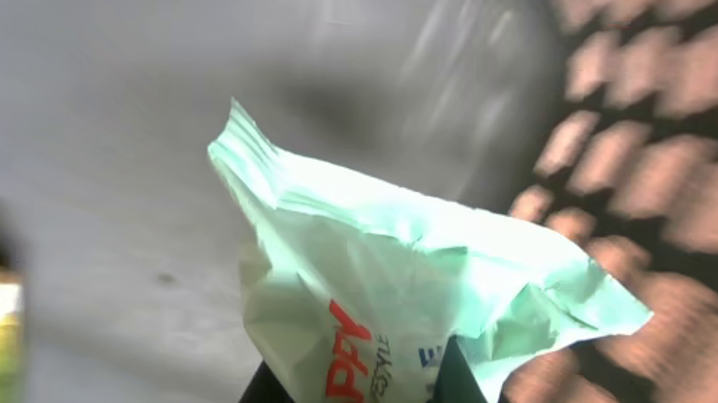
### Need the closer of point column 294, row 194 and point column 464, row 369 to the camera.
point column 464, row 369

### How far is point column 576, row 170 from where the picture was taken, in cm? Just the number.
16.4

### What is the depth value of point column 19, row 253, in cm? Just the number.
19.4

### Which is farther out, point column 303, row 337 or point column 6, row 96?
point column 6, row 96

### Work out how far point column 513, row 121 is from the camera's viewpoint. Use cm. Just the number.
19.4

